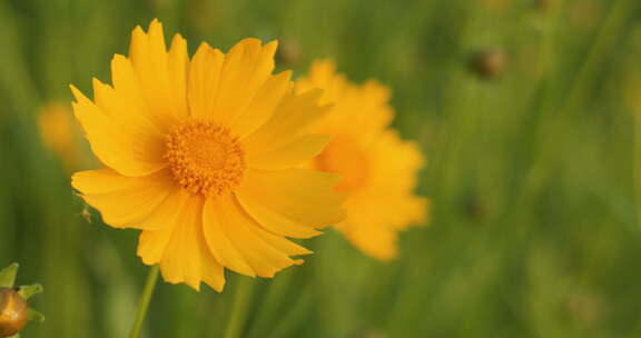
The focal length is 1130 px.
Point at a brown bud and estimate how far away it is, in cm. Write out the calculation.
Location: (489, 63)
Edges: (472, 68), (506, 58)
Apparent span = √((506 - 472)² + (68 - 58)²) = 35 px
Actual span ≈ 1.0 cm
Distance = focal length × actual span / apparent span = 1130 × 1.0 / 35 = 32.3 cm
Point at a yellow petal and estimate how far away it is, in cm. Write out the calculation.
Location: (295, 195)
Edges: (243, 182), (341, 206)
Apparent span = √((341 - 243)² + (206 - 182)²) = 101 px
Actual span ≈ 2.0 cm
Distance = focal length × actual span / apparent span = 1130 × 2.0 / 101 = 22.4 cm
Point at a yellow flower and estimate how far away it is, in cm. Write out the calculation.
Location: (205, 158)
Edges: (111, 69), (309, 251)
Apparent span = √((309 - 111)² + (251 - 69)²) = 269 px
Actual span ≈ 5.3 cm
Distance = focal length × actual span / apparent span = 1130 × 5.3 / 269 = 22.3 cm
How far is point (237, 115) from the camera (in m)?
0.23
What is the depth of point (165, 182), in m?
0.23
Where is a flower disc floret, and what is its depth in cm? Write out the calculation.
Location: (205, 157)
Edges: (170, 132), (238, 182)
Apparent span = √((238 - 170)² + (182 - 132)²) = 84 px
Actual span ≈ 1.7 cm
Distance = focal length × actual span / apparent span = 1130 × 1.7 / 84 = 22.9 cm
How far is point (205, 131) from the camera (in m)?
0.22
